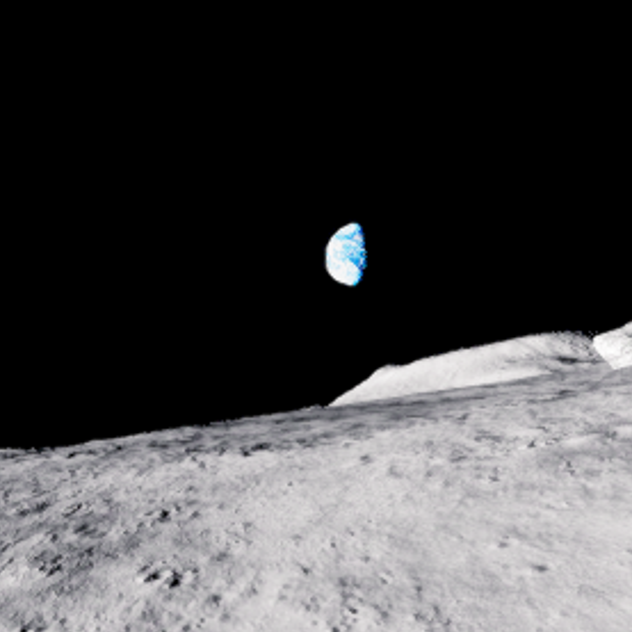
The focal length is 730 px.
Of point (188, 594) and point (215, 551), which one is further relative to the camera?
point (215, 551)

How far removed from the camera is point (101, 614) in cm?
1758

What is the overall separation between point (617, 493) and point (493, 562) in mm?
3808

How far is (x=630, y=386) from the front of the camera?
102ft

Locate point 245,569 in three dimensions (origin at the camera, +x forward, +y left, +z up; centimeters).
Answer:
(1893, 199, -647)

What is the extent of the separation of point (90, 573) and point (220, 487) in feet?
35.0

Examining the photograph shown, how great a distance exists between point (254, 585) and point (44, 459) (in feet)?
198

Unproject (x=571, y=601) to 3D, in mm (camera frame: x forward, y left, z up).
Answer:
(13556, -4024, -4751)

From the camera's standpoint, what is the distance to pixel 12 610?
19.1 meters

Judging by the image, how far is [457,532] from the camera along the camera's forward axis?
18090 mm

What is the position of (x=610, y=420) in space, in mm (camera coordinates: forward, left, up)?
(25346, -8749, -3258)

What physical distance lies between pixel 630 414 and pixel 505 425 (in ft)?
18.2

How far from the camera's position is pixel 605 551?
15213 mm

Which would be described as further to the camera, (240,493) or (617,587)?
(240,493)

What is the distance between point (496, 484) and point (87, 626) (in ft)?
37.2

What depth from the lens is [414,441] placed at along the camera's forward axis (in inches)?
1271

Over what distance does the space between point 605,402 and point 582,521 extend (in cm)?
1302

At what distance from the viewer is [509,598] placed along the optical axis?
1417 centimetres

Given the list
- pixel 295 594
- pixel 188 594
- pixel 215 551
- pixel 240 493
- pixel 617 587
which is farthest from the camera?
pixel 240 493

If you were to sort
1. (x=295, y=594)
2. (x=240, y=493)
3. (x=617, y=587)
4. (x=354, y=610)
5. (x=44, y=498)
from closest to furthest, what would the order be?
(x=617, y=587), (x=354, y=610), (x=295, y=594), (x=240, y=493), (x=44, y=498)

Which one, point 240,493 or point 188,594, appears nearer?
point 188,594

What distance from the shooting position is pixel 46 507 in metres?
35.2

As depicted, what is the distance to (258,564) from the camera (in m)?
19.1
